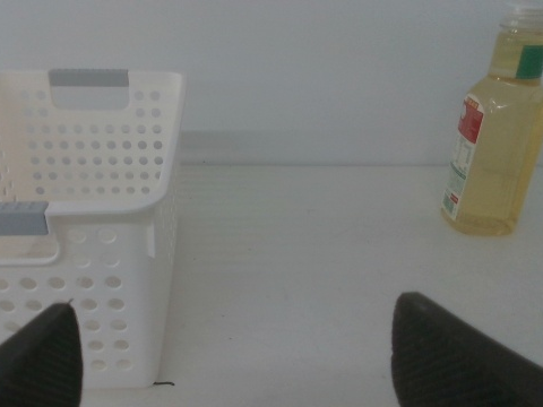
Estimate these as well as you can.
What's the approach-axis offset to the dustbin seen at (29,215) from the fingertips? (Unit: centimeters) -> 12.1 centimeters
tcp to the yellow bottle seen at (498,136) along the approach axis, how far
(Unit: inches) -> 12.7 inches
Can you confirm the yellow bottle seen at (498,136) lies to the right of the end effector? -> yes
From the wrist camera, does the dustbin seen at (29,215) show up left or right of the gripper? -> left
